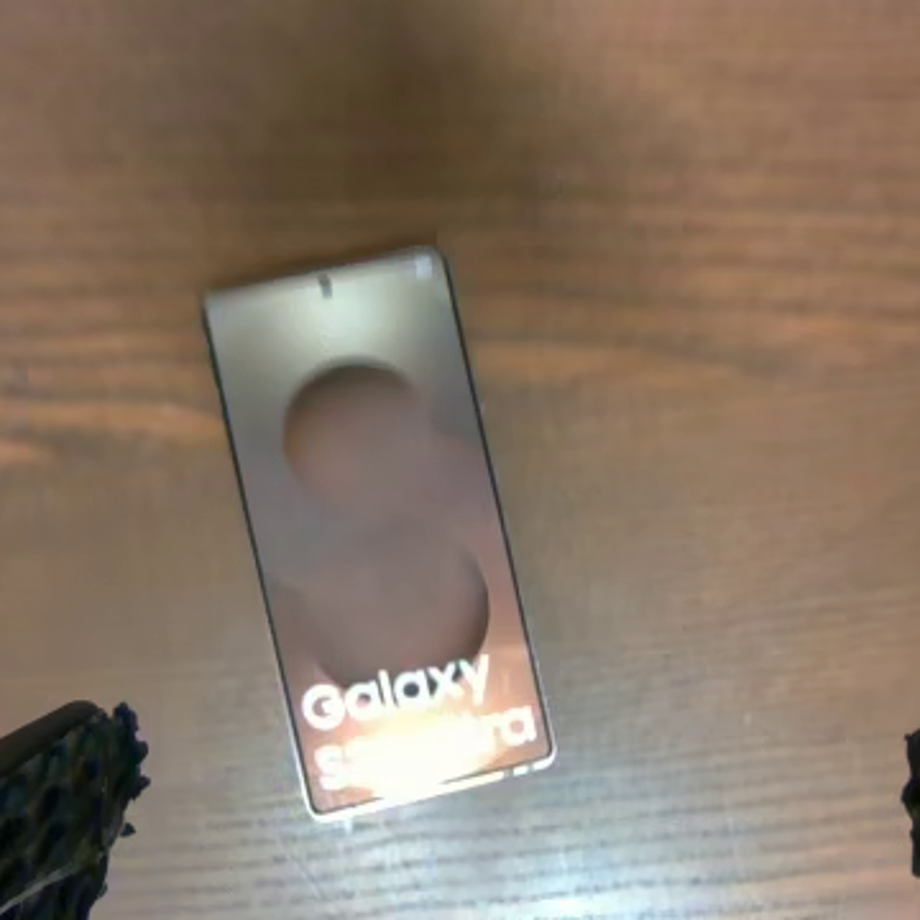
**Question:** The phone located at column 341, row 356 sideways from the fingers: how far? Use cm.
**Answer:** left: 5.6

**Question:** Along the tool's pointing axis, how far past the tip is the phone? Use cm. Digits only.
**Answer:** 17.1

